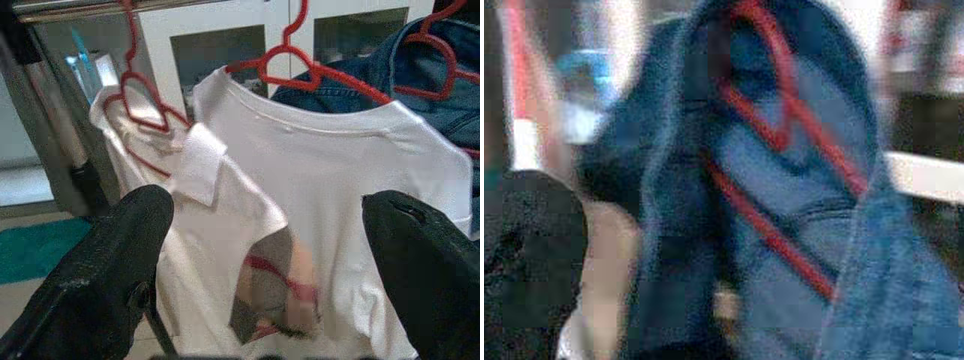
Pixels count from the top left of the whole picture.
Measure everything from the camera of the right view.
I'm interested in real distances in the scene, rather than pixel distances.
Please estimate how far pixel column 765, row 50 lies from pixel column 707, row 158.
0.063 meters
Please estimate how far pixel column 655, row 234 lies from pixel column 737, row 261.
0.060 meters
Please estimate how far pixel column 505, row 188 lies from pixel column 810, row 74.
0.209 meters
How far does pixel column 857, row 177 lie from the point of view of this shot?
0.255 meters
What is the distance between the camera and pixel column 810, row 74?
0.275 meters
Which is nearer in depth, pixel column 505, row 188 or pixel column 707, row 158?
pixel column 505, row 188
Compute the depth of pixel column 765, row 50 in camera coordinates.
0.288 meters
